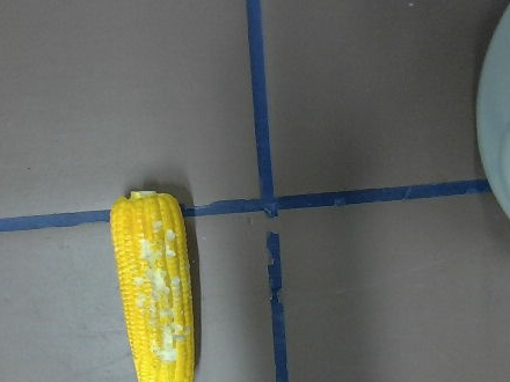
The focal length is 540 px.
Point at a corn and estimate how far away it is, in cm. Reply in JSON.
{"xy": [148, 236], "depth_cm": 36.1}
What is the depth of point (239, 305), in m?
0.42
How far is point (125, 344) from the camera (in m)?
0.43
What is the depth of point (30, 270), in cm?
41.3
